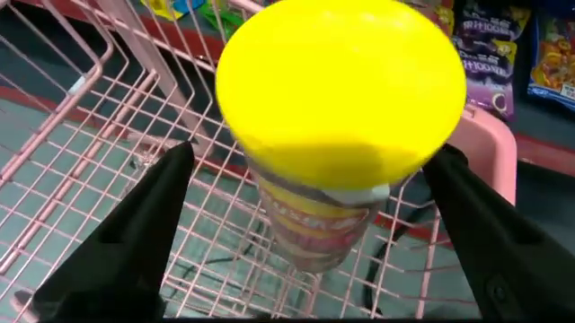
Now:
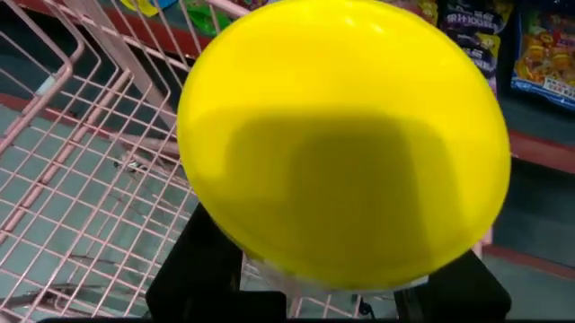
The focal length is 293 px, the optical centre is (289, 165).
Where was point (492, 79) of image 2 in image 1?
[508, 85]
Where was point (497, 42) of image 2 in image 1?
[513, 49]
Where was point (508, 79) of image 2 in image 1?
[525, 85]
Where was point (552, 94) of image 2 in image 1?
[570, 101]
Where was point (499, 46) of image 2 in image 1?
[516, 52]
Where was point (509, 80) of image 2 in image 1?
[526, 86]
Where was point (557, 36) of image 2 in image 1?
[573, 43]
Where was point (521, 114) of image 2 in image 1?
[538, 120]
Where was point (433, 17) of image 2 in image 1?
[449, 24]
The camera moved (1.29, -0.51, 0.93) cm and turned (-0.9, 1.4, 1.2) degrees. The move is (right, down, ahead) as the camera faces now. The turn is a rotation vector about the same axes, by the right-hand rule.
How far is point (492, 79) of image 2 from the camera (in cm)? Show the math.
In image 1: (508, 85)
Lens distortion: small
Without the rotation = (508, 85) rotated by (0.9, -1.4, -1.2) degrees = (496, 77)
Disparity in x = 496 - 492 = 4 px, too small to triangulate
Depth by eye ≈ 44.6 cm
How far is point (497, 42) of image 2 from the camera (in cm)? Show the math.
In image 1: (513, 49)
Lens distortion: small
Without the rotation = (513, 49) rotated by (0.9, -1.4, -1.2) degrees = (501, 41)
Disparity in x = 501 - 497 = 4 px, too small to triangulate
Depth by eye ≈ 47.0 cm
